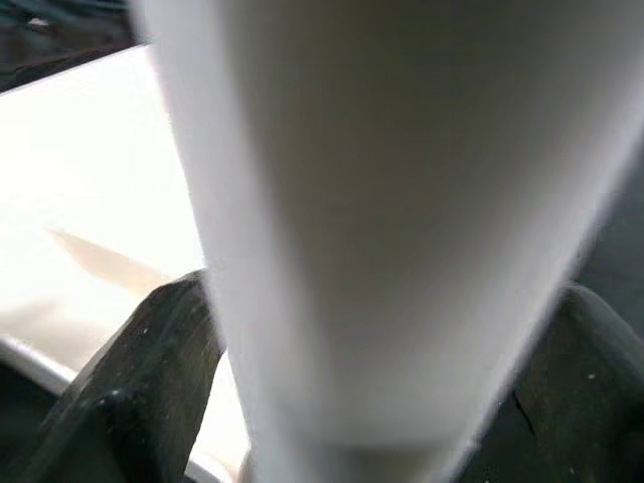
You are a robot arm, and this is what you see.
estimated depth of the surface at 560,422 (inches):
2.7
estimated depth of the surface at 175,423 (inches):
2.5
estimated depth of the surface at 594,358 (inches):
2.6
